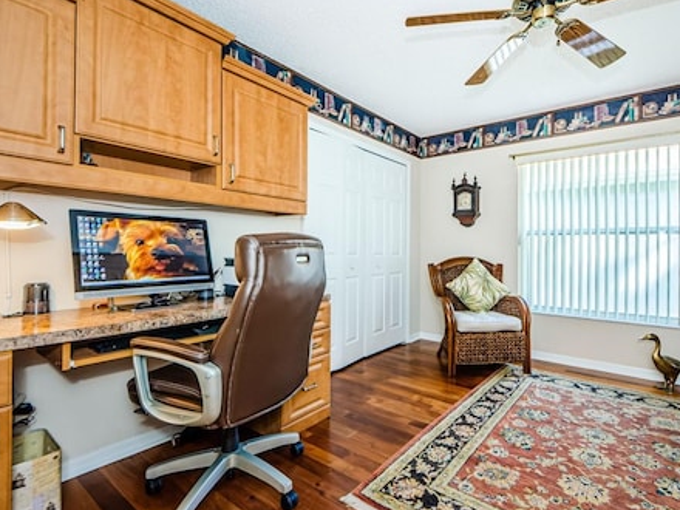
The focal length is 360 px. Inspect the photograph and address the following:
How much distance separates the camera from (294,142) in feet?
8.46

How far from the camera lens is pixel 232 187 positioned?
2.24 m

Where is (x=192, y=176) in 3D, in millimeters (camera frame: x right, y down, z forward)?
(-875, -474, 2336)

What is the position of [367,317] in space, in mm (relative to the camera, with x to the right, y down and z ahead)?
(318, 656, 3654)

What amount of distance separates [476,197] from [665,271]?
6.15 feet

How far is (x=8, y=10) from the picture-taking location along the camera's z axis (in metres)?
1.55

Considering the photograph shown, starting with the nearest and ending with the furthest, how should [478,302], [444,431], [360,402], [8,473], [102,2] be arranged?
1. [8,473]
2. [102,2]
3. [444,431]
4. [360,402]
5. [478,302]

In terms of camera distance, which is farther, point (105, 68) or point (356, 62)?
point (356, 62)

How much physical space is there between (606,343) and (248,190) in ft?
11.1

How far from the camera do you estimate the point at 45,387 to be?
187 cm

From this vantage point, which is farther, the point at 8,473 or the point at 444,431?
the point at 444,431

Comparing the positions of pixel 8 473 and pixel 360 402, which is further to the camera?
pixel 360 402

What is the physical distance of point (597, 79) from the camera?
2.67 metres

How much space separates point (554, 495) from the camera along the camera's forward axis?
58.1 inches

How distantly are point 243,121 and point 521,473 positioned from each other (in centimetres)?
250

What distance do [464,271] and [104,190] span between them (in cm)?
303

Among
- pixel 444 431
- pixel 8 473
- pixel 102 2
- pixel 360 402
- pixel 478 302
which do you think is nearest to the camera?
pixel 8 473

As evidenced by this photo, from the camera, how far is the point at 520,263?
11.7 ft

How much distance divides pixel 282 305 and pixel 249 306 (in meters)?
0.14

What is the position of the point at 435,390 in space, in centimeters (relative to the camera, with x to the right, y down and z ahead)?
(79, 109, 276)

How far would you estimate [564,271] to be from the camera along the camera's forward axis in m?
3.27

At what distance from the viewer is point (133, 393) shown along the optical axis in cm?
161

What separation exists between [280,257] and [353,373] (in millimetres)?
2154
